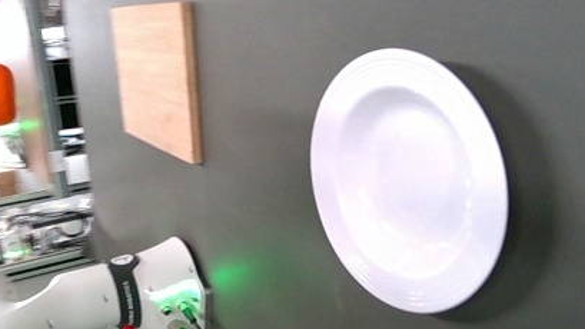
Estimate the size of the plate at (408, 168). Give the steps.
Real size ≈ 21.2 cm
Edges: (377, 52), (441, 310)
Apparent size = √((441 - 377)² + (310 - 52)²) = 266 px
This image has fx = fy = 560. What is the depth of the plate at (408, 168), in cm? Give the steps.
Distance = focal length × real size / apparent size = 560 × 21.2 / 266 = 44.6 cm
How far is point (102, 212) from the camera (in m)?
1.482
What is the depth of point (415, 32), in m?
0.448
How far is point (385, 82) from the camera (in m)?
0.449
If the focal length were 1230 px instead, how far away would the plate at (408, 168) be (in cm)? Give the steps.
Distance = focal length × real size / apparent size = 1230 × 21.2 / 266 = 98.0 cm
